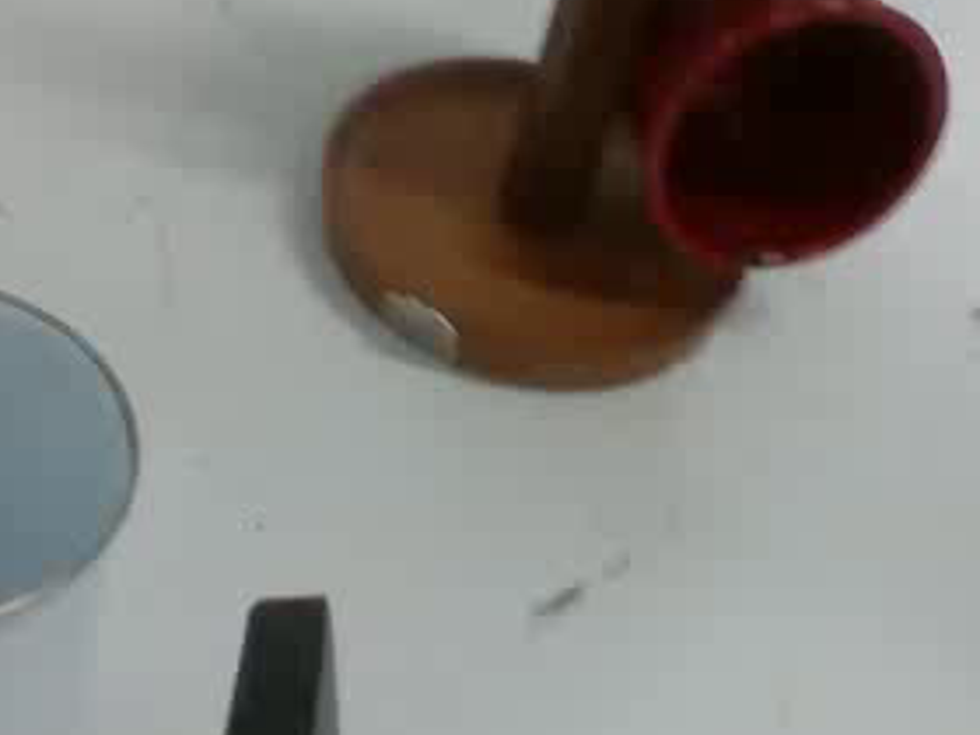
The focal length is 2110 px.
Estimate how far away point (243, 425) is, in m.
0.641
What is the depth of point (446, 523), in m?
0.633
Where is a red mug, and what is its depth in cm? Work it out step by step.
Position in the image: (796, 96)
Endpoints: (648, 39), (935, 142)
Size in the image = √((935 − 648)² + (142 − 39)²) = 305 px
True size ≈ 9.5 cm
Depth = focal length × true size ÷ size in the image = 2110 × 9.5 ÷ 305 = 65.7 cm
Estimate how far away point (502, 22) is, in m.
0.801
